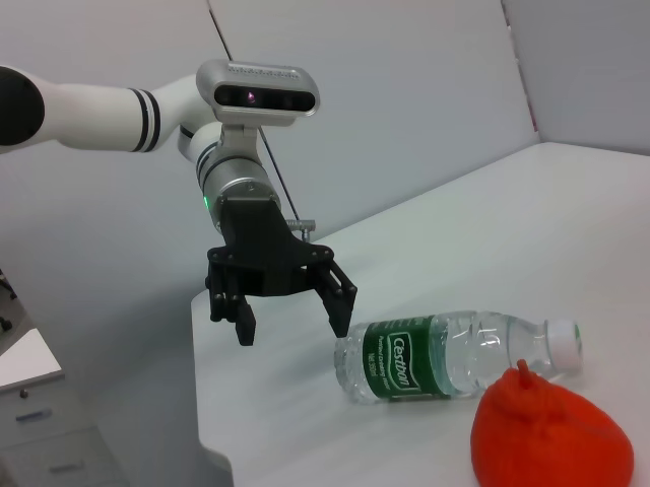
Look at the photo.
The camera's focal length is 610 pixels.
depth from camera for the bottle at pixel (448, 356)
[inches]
17.1in

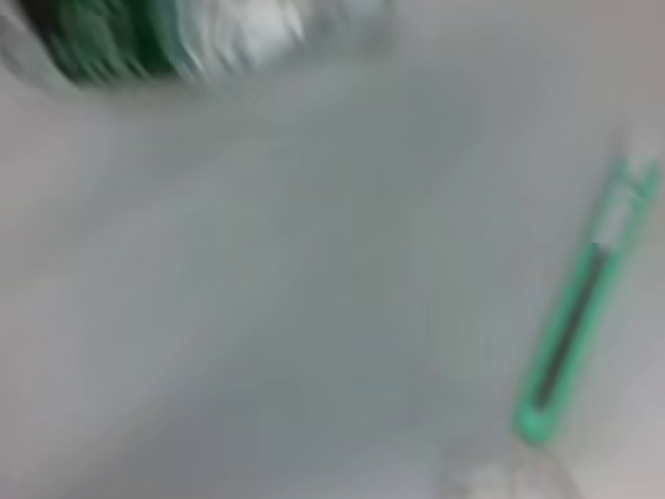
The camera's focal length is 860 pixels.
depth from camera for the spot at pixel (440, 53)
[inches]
15.0in

